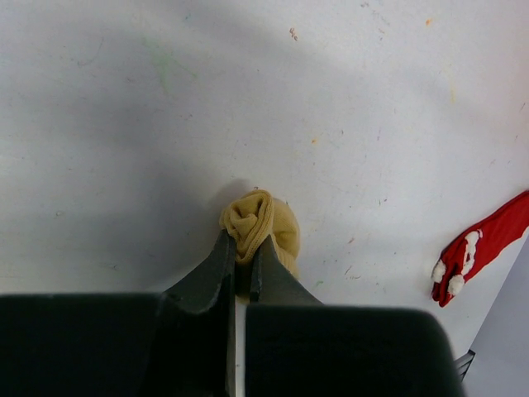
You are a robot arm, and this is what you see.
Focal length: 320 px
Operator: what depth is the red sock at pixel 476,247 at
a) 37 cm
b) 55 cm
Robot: a
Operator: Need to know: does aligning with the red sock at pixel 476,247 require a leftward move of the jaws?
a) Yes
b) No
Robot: b
